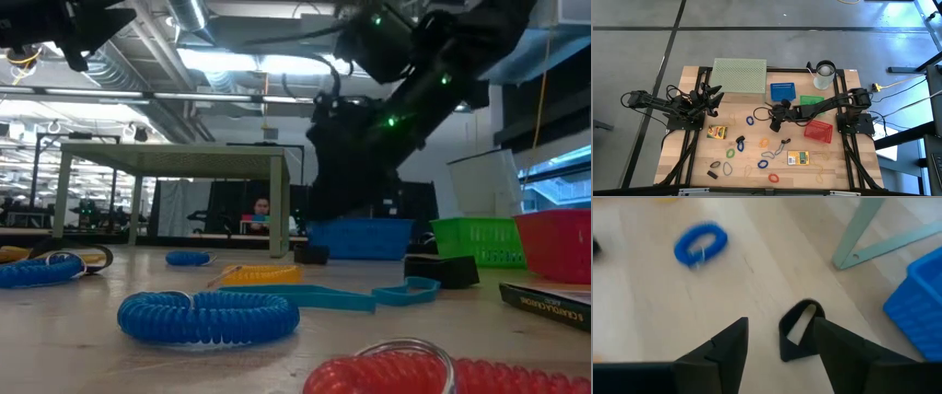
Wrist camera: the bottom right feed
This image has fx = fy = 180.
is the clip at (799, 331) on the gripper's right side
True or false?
true
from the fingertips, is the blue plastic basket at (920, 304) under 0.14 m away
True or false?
true
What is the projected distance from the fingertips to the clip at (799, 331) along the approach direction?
approximately 3.6 cm
